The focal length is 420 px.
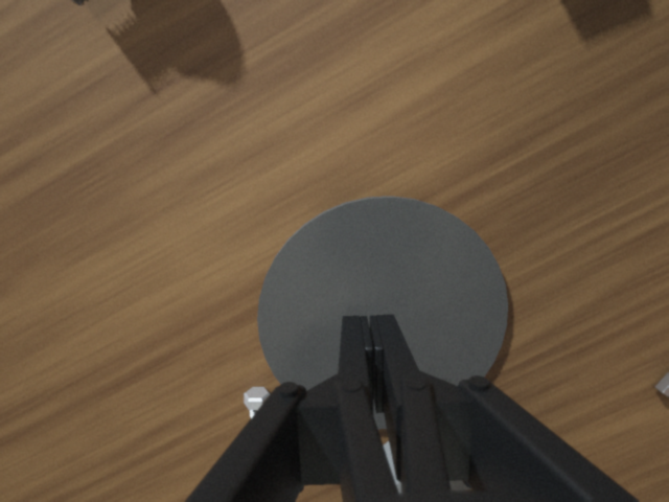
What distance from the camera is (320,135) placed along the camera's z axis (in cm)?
15.4

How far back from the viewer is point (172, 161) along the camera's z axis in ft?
0.508

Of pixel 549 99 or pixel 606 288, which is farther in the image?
pixel 606 288

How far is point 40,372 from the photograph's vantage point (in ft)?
0.579

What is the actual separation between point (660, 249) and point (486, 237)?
0.071 m

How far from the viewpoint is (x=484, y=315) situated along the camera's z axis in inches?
6.70

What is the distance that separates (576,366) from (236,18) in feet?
0.630

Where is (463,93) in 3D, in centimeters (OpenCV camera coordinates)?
(4.6, -5.6, 15.1)

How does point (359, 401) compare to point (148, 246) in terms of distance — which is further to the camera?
point (148, 246)

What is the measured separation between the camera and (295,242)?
160mm

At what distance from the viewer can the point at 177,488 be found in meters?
0.194

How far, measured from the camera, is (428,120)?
0.153m

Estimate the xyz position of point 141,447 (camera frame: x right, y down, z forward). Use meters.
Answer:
(-0.085, 0.087, 0.187)

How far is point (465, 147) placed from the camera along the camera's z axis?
0.156 meters

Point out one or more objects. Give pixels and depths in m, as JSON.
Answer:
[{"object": "coaster", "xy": [384, 276], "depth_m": 0.165}]

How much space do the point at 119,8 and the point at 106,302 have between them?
10.7cm

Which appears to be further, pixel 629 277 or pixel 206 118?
pixel 629 277

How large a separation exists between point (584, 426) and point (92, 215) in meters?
0.226
